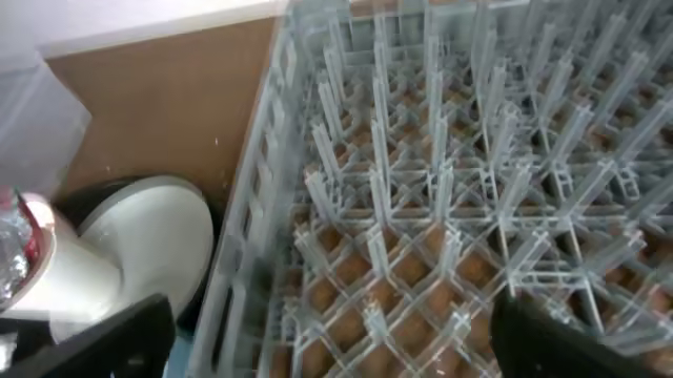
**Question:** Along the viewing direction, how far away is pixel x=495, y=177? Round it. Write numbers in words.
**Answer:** Thirty-three centimetres

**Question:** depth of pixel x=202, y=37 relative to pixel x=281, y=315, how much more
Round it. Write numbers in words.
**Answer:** Thirty centimetres

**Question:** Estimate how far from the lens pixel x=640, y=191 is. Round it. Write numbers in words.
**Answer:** Thirty centimetres

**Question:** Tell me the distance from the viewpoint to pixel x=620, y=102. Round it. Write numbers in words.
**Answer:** Thirty-five centimetres

